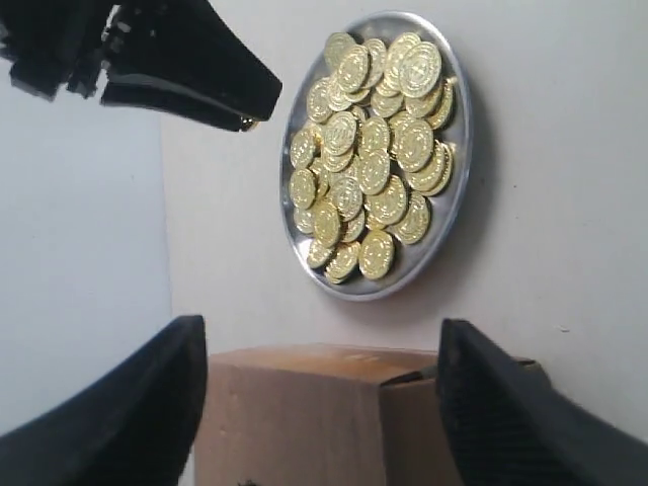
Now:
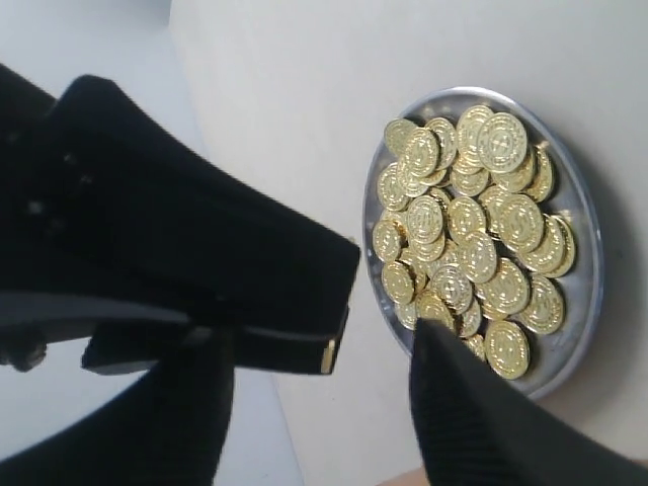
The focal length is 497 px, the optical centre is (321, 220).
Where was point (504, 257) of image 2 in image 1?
[395, 175]
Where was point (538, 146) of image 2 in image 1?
[447, 79]
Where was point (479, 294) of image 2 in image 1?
[367, 205]
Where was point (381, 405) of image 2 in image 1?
[260, 301]
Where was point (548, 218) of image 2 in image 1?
[438, 144]
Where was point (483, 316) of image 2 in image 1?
[365, 226]
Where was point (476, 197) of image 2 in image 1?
[387, 119]
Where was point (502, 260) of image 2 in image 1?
[393, 177]
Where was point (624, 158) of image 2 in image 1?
[508, 100]
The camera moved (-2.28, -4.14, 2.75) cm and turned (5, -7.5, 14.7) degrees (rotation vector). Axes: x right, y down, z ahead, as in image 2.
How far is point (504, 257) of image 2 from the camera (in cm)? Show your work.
In image 1: (395, 175)
Lens distortion: small
Corrected for the turn = (395, 175) rotated by (-5, 7.5, -14.7) degrees = (453, 191)
Disparity in y = 191 - 257 = -66 px
Pixels from centre = 191 - 220 = -29 px
Depth = (focal length * move down - pixels from centre * move ahead) / disparity = (497 * (-4.14) - (-29) * 2.75) / (-66) = (-2057.58 - (-79.75)) / (-66) = -1977.83 / (-66) = 30.0 cm
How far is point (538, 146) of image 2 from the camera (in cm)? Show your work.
In image 1: (447, 79)
Lens distortion: small
Corrected for the turn = (447, 79) rotated by (-5, 7.5, -14.7) degrees = (479, 84)
Disparity in y = 84 - 146 = -62 px
Pixels from centre = 84 - 220 = -136 px
Depth = (focal length * move down - pixels from centre * move ahead) / disparity = (497 * (-4.14) - (-136) * 2.75) / (-62) = (-2057.58 - (-374)) / (-62) = -1683.58 / (-62) = 27.2 cm
